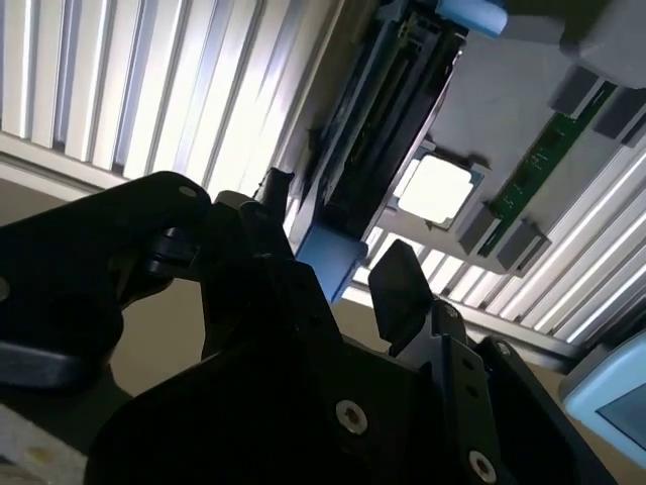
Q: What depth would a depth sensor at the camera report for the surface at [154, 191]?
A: 3.9 in.
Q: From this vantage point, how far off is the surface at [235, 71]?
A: 10.1 in.
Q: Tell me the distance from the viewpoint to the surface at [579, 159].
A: 10.7 in.
